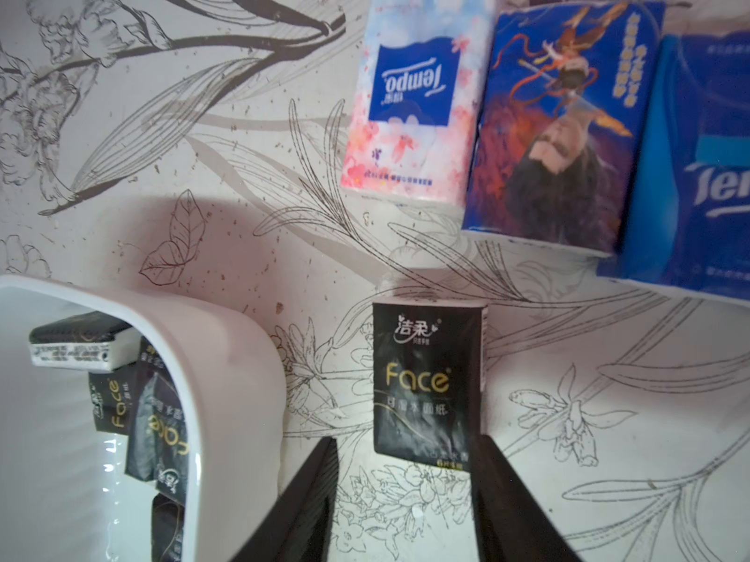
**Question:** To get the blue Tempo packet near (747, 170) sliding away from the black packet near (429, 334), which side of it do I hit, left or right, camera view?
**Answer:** Left

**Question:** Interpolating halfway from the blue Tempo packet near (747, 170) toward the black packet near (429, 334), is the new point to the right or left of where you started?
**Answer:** Left

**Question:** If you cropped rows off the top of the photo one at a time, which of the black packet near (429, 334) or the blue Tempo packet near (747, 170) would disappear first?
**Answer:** The blue Tempo packet

